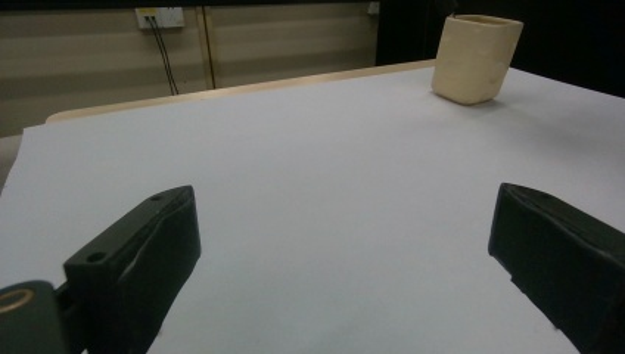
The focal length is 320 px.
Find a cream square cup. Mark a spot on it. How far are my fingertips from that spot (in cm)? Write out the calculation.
Where the fingertips would meet: at (340, 198), depth: about 11.4 cm
Cream square cup: at (478, 37), depth: about 41.2 cm
Forward = object depth - fingertip depth = 41.2 - 11.4 = 29.8 cm
Right of the fingertips: about 20.5 cm
Down from the fingertips: about -18.9 cm
Distance = sqrt(forward^2 + right^2 + down^2) = sqrt(29.8^2 + 20.5^2 + (-18.9)^2) = 40.8 cm
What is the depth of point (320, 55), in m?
1.750
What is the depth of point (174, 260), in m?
0.080
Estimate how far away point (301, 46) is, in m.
1.671
